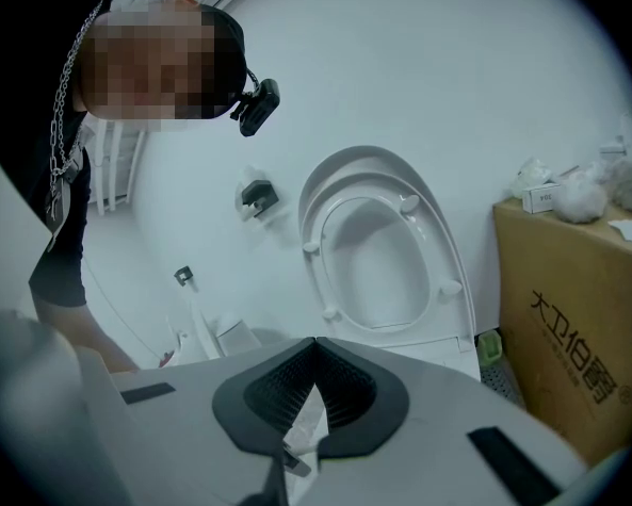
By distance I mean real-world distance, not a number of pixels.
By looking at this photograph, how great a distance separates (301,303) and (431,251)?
63.0 cm

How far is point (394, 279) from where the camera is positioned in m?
0.372

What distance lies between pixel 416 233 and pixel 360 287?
20.0cm

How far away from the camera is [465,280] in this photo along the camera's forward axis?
246 millimetres

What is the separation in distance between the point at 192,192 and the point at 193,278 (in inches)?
27.69

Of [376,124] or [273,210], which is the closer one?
[376,124]

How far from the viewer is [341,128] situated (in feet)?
1.509

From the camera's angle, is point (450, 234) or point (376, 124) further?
point (376, 124)

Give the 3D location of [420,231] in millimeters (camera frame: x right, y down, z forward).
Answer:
(196, -41, 273)

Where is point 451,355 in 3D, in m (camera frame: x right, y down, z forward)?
(0.305, 0.231, 0.263)

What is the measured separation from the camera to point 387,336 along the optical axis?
0.361 metres

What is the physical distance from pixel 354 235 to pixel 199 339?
3.252 ft

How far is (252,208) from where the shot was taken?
0.595 meters

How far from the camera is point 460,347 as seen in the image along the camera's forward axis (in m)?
0.258

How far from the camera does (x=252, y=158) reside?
2.029 feet

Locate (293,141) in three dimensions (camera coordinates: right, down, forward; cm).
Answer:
(-8.5, -41.4, 53.3)

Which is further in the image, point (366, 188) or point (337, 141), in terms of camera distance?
point (337, 141)

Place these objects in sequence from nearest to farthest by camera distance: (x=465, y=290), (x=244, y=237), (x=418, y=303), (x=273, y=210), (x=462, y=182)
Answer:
(x=465, y=290) < (x=418, y=303) < (x=462, y=182) < (x=273, y=210) < (x=244, y=237)

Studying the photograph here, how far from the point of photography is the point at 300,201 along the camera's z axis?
1.395 feet

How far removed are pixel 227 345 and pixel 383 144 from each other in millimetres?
1014

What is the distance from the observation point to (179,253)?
1.137m

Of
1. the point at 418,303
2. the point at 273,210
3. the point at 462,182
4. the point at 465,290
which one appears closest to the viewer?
the point at 465,290

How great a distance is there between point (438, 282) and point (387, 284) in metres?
0.128
